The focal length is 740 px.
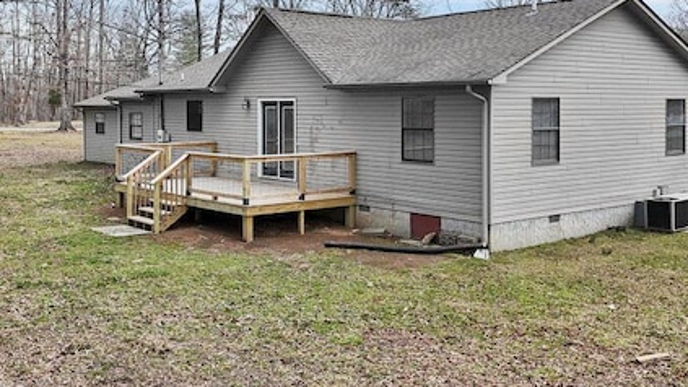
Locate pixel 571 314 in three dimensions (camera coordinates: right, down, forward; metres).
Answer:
(2.41, 1.28, 8.18)

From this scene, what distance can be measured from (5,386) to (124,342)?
1308 mm

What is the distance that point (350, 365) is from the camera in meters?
6.38

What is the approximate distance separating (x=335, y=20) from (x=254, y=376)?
11.2m

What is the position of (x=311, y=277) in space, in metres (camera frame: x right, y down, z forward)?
(-0.43, 1.09, 9.73)

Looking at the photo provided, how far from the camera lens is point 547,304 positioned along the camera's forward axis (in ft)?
28.1

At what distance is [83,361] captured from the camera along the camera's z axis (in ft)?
20.6

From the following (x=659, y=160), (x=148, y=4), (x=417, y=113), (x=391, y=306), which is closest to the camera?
(x=391, y=306)

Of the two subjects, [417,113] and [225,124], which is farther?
[225,124]

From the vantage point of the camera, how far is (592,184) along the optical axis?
13.3 m

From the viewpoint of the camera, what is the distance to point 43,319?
7444 mm

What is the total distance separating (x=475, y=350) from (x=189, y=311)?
9.88ft

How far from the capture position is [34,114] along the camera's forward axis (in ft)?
200

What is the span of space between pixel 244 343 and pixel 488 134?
19.3 ft

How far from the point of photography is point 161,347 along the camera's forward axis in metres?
6.71

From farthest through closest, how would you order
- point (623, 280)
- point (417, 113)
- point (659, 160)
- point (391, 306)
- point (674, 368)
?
1. point (659, 160)
2. point (417, 113)
3. point (623, 280)
4. point (391, 306)
5. point (674, 368)

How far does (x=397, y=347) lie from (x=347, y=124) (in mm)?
7262

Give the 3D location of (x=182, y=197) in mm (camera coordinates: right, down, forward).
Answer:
(-2890, 74, 13214)

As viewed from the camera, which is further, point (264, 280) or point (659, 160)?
point (659, 160)

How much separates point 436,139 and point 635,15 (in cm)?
462

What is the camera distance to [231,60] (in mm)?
15451

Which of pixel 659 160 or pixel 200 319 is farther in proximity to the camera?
pixel 659 160

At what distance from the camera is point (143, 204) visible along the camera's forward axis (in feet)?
48.0
